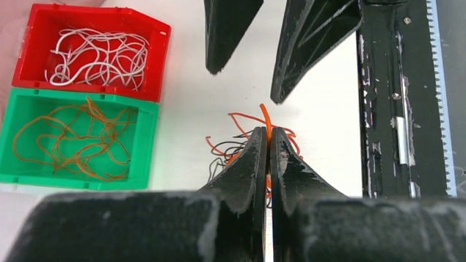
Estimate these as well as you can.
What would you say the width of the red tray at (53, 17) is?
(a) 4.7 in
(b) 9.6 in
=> a
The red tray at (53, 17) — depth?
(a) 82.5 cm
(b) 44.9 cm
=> b
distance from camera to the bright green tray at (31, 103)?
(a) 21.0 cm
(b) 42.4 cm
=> b
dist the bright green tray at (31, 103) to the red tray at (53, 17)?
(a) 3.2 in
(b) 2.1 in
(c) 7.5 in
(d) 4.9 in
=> d
